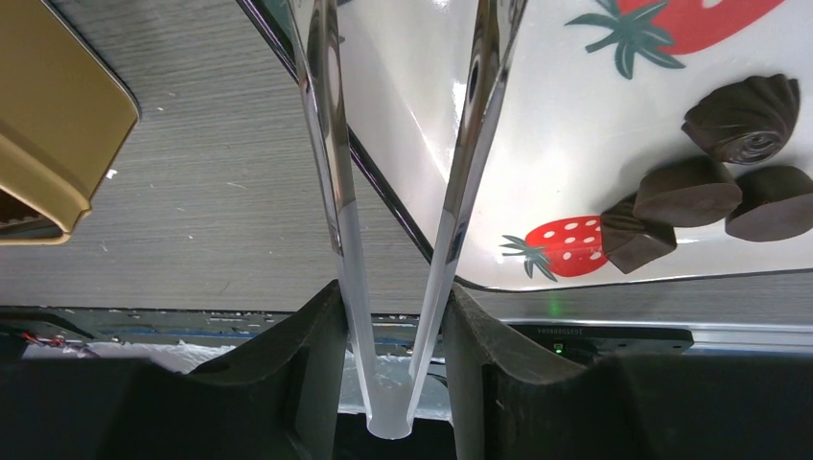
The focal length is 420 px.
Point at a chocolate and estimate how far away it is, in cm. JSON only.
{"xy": [740, 122], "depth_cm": 12.6}
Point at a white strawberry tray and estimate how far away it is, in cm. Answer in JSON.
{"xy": [596, 105], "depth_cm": 14.1}
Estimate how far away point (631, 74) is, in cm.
13.0
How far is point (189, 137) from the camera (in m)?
0.178
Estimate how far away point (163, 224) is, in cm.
24.8
